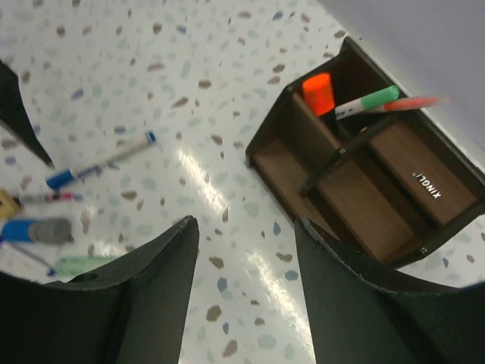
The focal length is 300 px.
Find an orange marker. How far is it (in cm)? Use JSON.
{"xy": [318, 92], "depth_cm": 27.0}
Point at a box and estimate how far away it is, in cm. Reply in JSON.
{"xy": [356, 189], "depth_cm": 29.2}
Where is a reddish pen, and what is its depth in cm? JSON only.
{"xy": [413, 102], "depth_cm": 24.1}
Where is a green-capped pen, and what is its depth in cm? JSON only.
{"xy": [368, 101], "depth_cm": 26.7}
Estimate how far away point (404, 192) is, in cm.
26.1
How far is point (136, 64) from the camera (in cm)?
44.0
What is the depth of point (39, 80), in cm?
42.9
